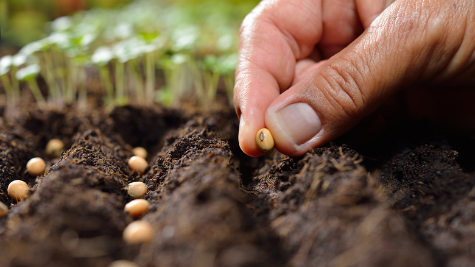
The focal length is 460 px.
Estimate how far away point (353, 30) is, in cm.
22.3
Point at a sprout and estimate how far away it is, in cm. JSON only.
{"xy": [103, 69], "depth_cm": 27.2}
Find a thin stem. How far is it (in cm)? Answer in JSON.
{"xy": [50, 76], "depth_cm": 28.8}
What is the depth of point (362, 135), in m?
0.221
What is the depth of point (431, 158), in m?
0.174
